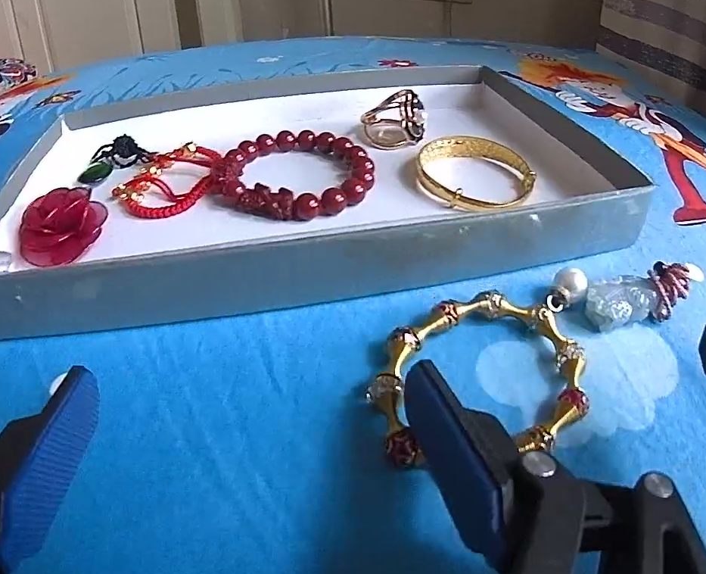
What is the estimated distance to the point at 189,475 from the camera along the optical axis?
0.115m

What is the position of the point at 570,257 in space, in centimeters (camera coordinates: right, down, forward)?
(9.5, -1.1, 18.7)

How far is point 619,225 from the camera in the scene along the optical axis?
183 millimetres

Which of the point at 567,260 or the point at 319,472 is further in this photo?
the point at 567,260

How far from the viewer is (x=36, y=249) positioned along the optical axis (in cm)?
16.5

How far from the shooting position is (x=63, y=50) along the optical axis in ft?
2.496

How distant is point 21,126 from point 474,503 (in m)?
0.420

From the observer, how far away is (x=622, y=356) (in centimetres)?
15.0

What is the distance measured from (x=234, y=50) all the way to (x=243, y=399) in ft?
1.447

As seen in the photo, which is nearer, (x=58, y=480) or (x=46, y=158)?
(x=58, y=480)

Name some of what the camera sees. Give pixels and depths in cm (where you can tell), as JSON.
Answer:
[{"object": "shallow grey tray", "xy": [329, 275], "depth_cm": 15.6}, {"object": "gold bamboo-link bracelet", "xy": [489, 373]}, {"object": "red cord bracelet", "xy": [171, 185]}, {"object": "red bead bracelet", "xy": [298, 176]}, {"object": "gold bangle", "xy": [472, 172]}, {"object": "flower ring", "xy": [394, 119]}]

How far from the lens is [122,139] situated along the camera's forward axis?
0.237 metres

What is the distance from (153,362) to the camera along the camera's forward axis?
0.469 ft

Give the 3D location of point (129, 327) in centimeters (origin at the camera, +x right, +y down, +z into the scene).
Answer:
(-7.9, 1.6, 15.3)

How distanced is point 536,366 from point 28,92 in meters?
0.517

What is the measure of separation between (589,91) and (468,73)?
0.577 ft

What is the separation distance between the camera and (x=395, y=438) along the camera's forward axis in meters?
0.123

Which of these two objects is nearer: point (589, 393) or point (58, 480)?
point (58, 480)
